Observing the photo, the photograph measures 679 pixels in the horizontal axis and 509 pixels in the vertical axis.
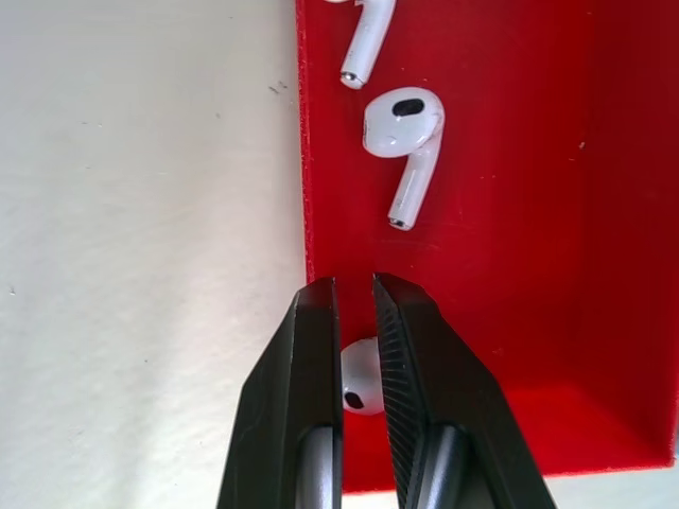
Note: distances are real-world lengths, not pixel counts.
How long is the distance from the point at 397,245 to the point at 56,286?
0.307 ft

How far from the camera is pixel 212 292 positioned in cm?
11.8

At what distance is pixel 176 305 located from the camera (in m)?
0.118

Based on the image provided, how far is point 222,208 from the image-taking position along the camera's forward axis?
0.115 metres

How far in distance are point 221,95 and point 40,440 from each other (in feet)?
0.364

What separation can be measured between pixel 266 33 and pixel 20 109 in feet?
0.216

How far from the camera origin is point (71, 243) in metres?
0.112

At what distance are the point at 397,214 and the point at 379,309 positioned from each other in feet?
0.083

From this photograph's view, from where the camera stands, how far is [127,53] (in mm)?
107

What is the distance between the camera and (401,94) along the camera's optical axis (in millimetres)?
94

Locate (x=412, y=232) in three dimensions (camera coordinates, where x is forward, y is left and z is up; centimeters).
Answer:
(11.2, -2.1, 0.5)

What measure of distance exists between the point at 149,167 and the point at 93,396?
0.222 ft

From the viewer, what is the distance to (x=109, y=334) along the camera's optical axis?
117 mm

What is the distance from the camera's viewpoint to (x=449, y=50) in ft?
0.342

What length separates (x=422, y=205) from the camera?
0.110 metres

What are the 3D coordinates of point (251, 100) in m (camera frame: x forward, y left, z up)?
(0.112, 0.022, 0.041)

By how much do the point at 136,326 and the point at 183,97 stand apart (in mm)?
64

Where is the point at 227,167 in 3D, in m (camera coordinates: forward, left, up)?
(0.114, 0.028, 0.023)
